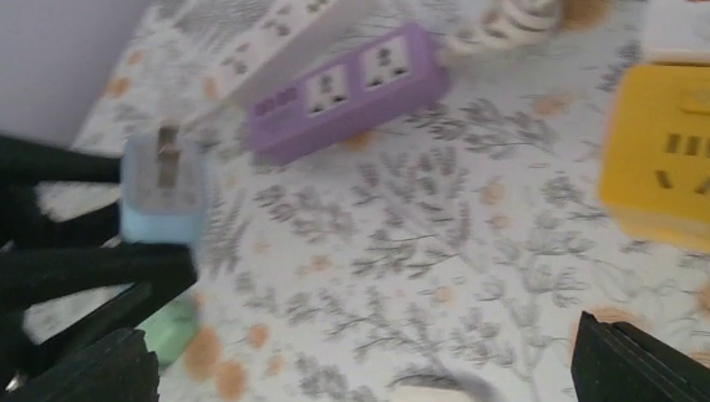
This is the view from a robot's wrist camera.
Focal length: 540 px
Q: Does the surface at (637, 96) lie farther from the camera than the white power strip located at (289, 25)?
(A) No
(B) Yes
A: A
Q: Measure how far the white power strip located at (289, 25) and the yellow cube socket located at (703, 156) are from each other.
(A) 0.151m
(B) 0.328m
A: B
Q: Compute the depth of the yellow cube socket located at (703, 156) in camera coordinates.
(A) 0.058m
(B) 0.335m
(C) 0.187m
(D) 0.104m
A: C
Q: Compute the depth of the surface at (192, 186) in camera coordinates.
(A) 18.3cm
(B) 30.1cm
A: A
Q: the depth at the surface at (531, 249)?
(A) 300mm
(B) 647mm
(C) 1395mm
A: A
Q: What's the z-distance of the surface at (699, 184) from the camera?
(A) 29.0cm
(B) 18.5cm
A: B
